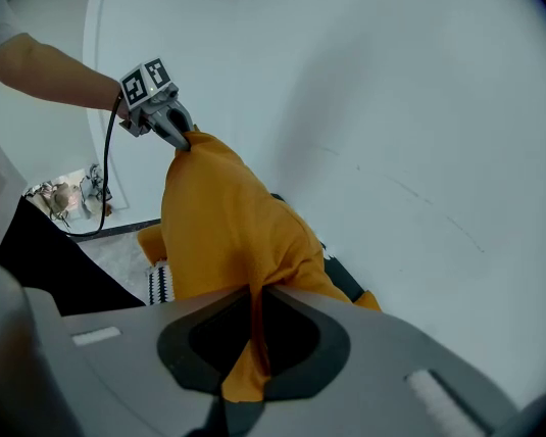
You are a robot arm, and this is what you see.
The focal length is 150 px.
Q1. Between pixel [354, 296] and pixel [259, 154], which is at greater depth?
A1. Pixel [259, 154]

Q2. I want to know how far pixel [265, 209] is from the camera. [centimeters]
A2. 13 cm

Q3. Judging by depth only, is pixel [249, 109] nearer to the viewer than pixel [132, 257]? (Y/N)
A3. Y

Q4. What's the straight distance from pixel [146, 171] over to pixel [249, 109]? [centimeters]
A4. 89 cm

